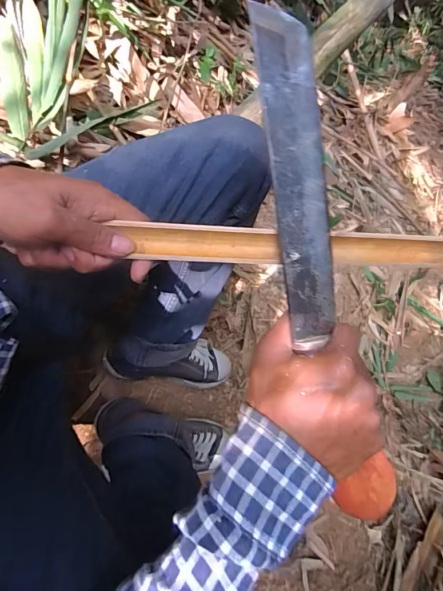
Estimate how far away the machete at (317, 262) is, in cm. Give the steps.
Opposite edges: (265, 5), (365, 522)
True size ≈ 39.7 cm
Apparent size = √((365 - 265)² + (522 - 5)²) = 527 px
Focal length ≈ 380 px
Depth = focal length × true size / apparent size = 380 × 39.7 / 527 = 28.6 cm
